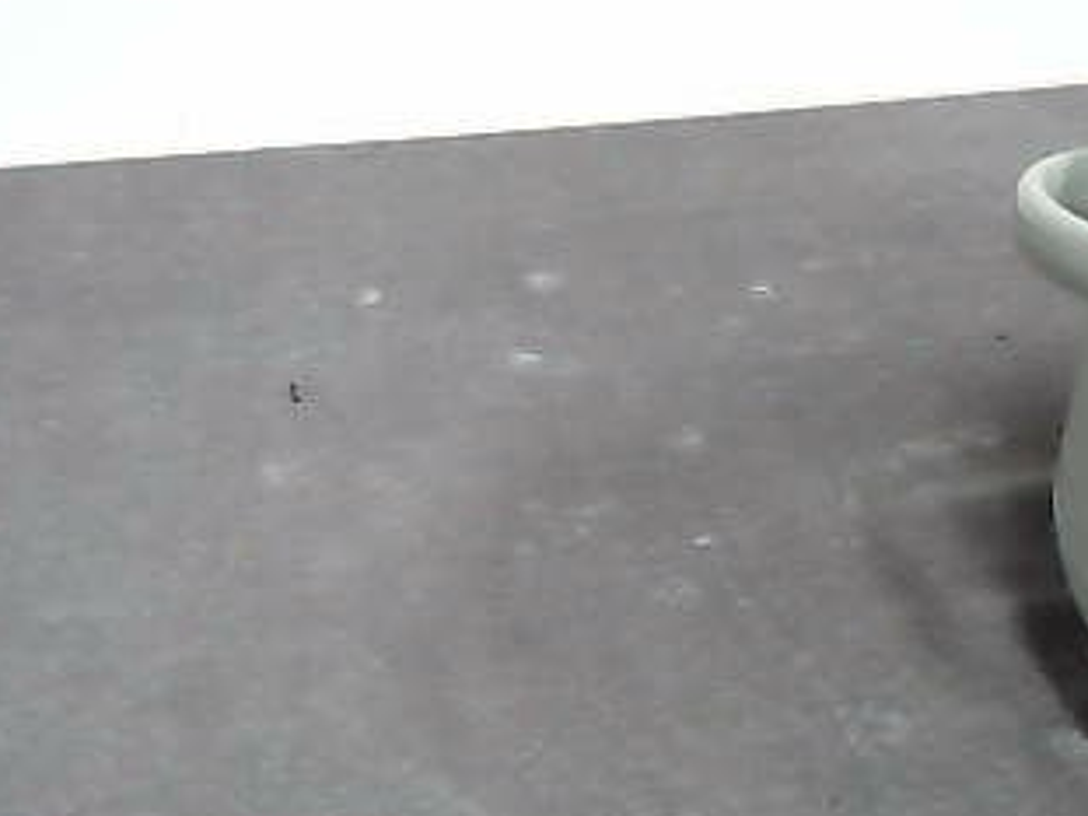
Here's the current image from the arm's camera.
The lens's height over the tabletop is 21.6 cm.
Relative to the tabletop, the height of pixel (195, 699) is 0.0 cm.
